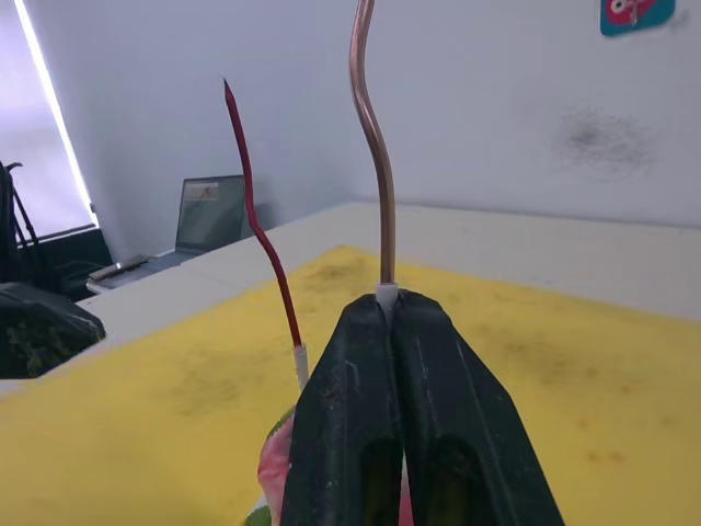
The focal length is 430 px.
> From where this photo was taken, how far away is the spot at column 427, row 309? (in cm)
8.6 centimetres
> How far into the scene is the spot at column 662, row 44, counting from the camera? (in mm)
474 millimetres
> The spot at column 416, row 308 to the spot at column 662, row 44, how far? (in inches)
22.6 inches
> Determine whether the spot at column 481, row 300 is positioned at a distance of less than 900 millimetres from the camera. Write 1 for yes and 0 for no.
1
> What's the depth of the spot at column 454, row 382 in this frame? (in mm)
65 millimetres
